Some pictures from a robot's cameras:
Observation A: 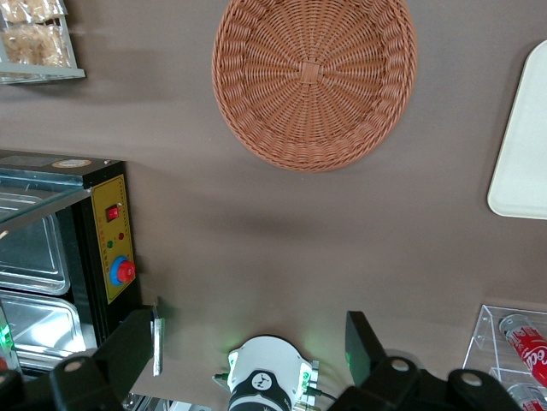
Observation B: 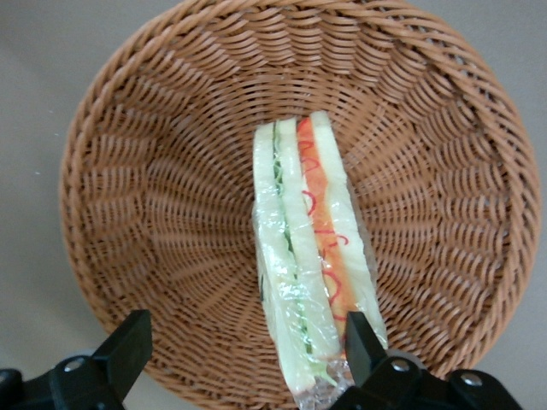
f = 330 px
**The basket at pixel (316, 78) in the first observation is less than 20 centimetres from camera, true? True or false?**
False

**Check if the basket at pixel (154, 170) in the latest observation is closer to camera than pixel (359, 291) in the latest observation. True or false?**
False

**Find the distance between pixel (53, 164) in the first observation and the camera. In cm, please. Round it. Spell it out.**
Fifty-eight centimetres

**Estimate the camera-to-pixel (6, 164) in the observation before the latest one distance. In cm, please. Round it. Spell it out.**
Fifty-six centimetres

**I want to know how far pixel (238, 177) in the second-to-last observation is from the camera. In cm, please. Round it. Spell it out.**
Sixty-one centimetres

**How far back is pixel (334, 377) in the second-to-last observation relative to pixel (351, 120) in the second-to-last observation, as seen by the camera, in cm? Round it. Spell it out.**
Twenty centimetres

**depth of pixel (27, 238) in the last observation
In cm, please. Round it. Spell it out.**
Twenty-nine centimetres

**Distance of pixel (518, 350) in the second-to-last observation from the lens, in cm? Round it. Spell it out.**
Fifty-six centimetres

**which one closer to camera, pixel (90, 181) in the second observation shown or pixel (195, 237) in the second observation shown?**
Pixel (90, 181) in the second observation shown

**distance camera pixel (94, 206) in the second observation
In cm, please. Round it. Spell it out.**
Twenty-three centimetres

